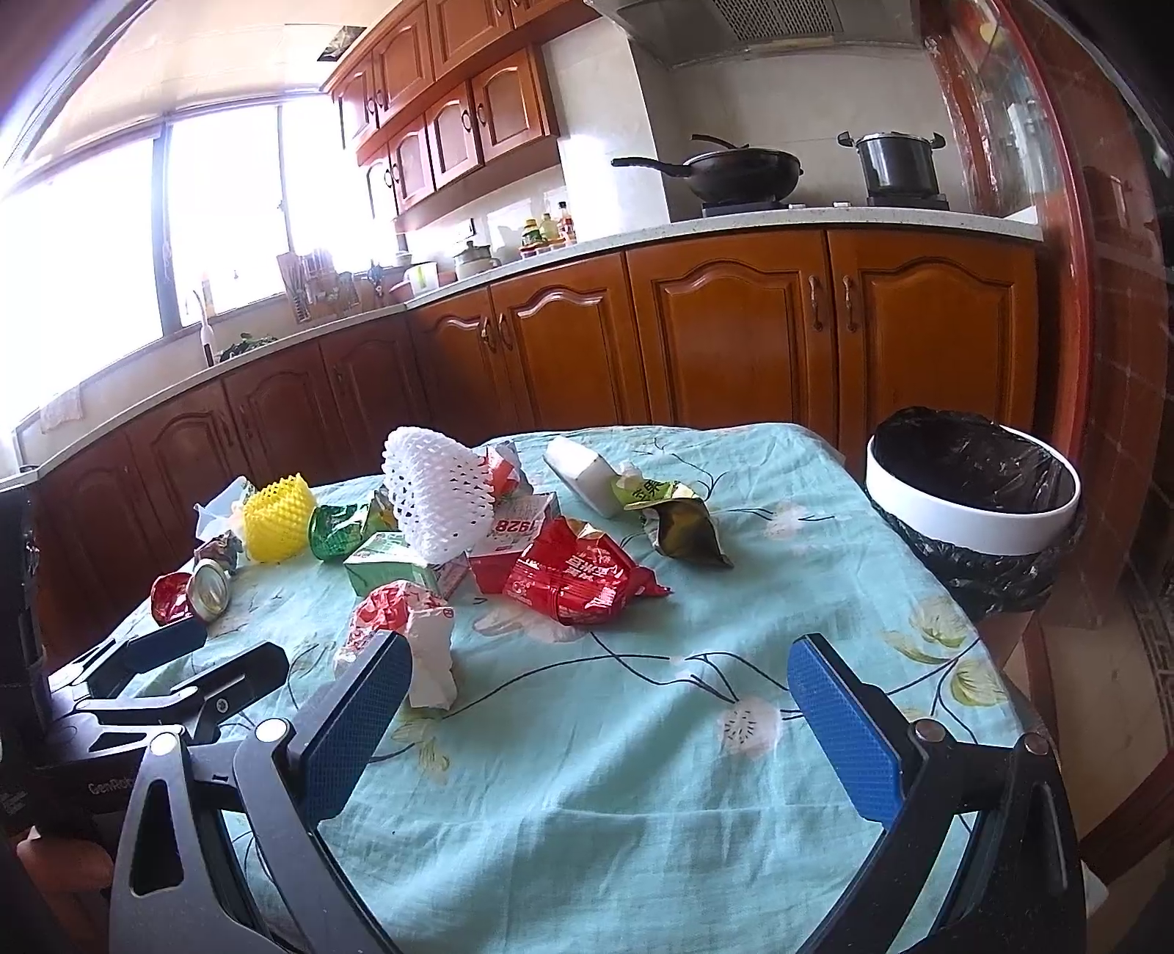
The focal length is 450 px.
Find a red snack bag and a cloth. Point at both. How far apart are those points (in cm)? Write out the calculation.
Red snack bag: pixel (572, 574), depth ≈ 24.8 cm
Cloth: pixel (588, 800), depth ≈ 14.5 cm
Gap across the image ≈ 7.4 cm
Depth gap = 24.8 - 14.5 = 10.3 cm
Total distance = sqrt(gap across the image^2 + depth gap^2) = sqrt(7.4^2 + 10.3^2) = 12.7 cm
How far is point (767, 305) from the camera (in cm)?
82.0
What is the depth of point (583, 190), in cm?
118.1
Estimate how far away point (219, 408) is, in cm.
95.9
